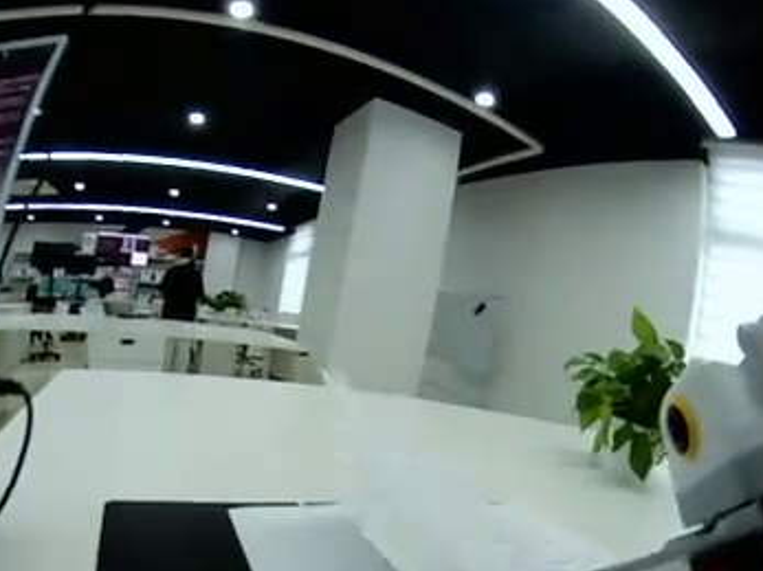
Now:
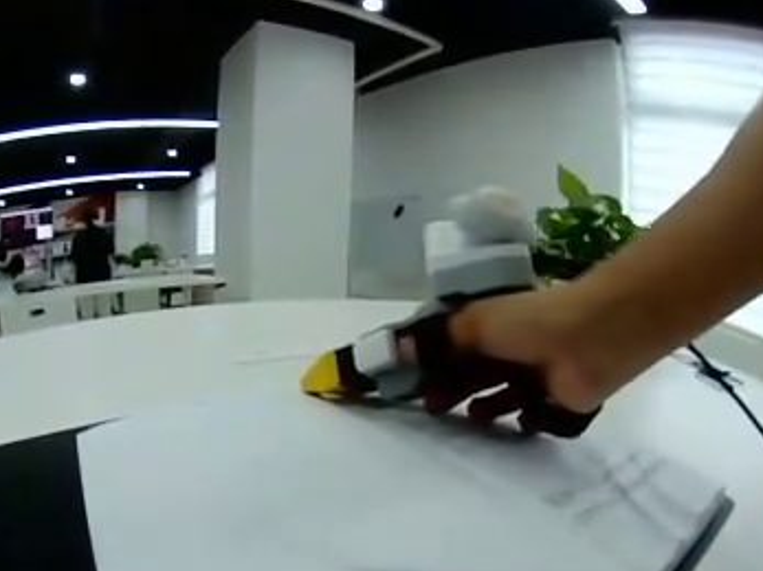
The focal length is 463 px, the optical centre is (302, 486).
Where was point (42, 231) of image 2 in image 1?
[138, 258]
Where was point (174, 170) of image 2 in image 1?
[270, 223]
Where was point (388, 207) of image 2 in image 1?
[470, 303]
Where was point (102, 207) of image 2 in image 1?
[195, 244]
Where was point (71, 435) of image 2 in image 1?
[222, 510]
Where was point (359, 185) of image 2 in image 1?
[447, 277]
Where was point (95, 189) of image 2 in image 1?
[192, 225]
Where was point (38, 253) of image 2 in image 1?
[128, 277]
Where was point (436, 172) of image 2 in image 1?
[520, 274]
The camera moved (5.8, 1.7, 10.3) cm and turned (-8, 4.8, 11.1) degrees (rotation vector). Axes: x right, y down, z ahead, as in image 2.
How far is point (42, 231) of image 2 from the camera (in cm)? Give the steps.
In image 1: (138, 258)
Lens distortion: too large to triangulate
Depth by eye ≈ 377.8 cm
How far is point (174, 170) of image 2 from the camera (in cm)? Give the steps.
In image 1: (270, 223)
Lens distortion: too large to triangulate
Depth by eye ≈ 544.7 cm
